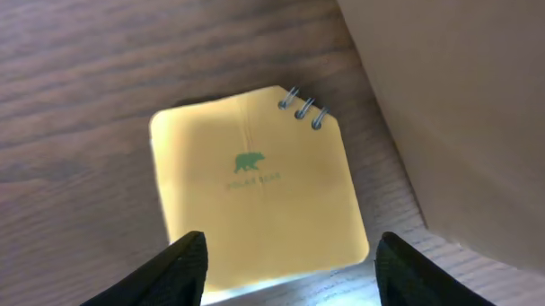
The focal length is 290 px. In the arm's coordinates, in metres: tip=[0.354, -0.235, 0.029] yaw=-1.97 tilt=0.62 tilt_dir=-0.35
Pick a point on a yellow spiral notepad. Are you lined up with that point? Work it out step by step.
Yellow spiral notepad: pixel (260, 185)
Spot straight below the gripper: (288, 236)
Error right in the picture ~ -0.012 m
Error up in the picture ~ 0.020 m
Picture right, in the arm's axes = (cos(yaw), sin(yaw)) = (cos(-1.97), sin(-1.97)) = (-0.389, -0.921)
Picture up, in the arm's axes = (-sin(yaw), cos(yaw)) = (0.921, -0.389)
Move = error right * picture right + error up * picture up = -0.012 * (-0.389, -0.921) + 0.020 * (0.921, -0.389) = (0.023, 0.003) m
Goal = tip + move = (0.354, -0.235) + (0.023, 0.003) = (0.377, -0.232) m
Length of the move = sqrt(0.023**2 + 0.003**2) = 0.023 m
Lined up (within 0.02 m)? 0.023 >= 0.02, so no
